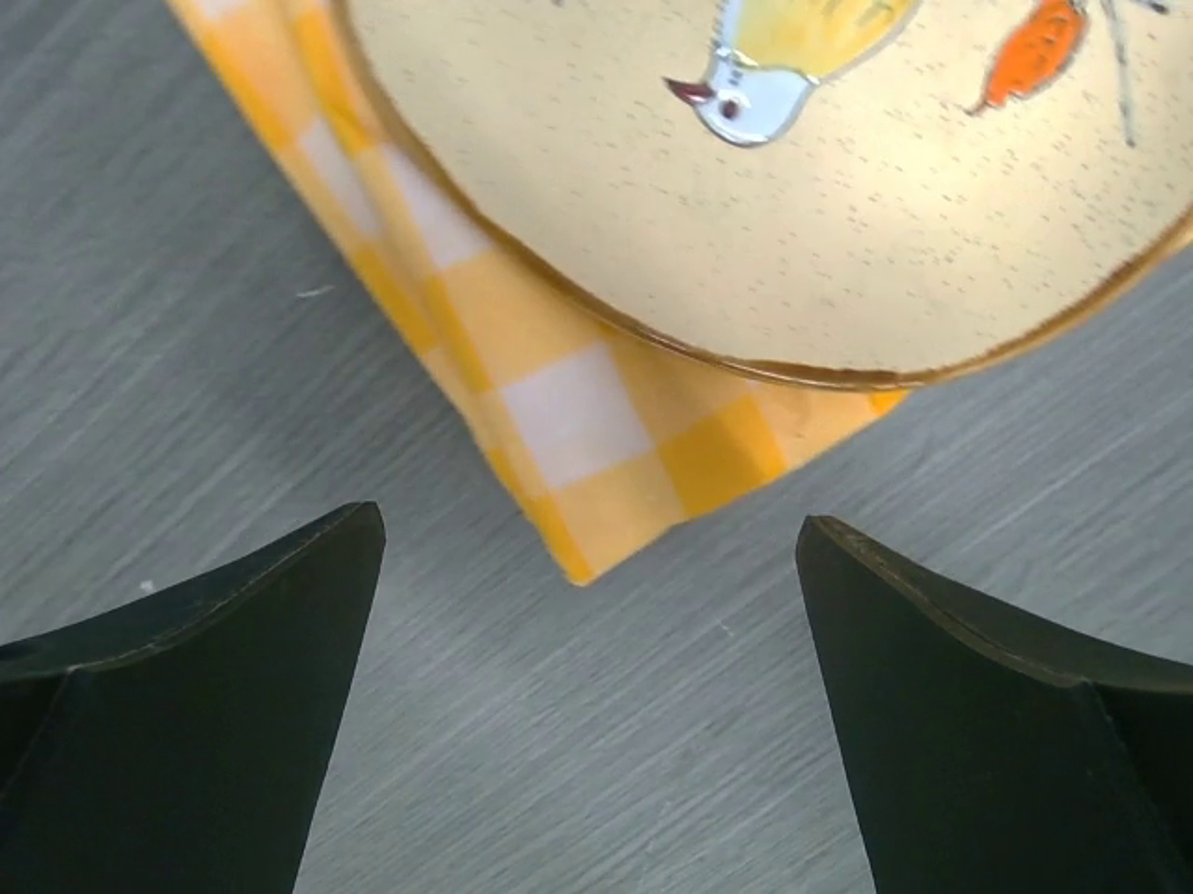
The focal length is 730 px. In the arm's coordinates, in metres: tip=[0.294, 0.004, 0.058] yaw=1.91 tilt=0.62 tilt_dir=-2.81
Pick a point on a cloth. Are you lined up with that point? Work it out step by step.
Cloth: pixel (619, 438)
Where the gripper would land, going straight down: (586, 500)
Offset right in the picture ≈ 0.008 m
Offset up in the picture ≈ 0.015 m
Picture right, in the arm's axes = (cos(yaw), sin(yaw)) = (cos(1.91), sin(1.91)) = (-0.333, 0.943)
Picture up, in the arm's axes = (-sin(yaw), cos(yaw)) = (-0.943, -0.333)
Move = offset right · picture right + offset up · picture up = 0.008 · (-0.333, 0.943) + 0.015 · (-0.943, -0.333) = (-0.017, 0.003) m
Goal = tip + move = (0.294, 0.004) + (-0.017, 0.003) = (0.277, 0.007) m
Length of the move = √((-0.017)² + 0.003²) = 0.017 m
Lined up (within 0.02 m)? 0.017 < 0.02, so yes
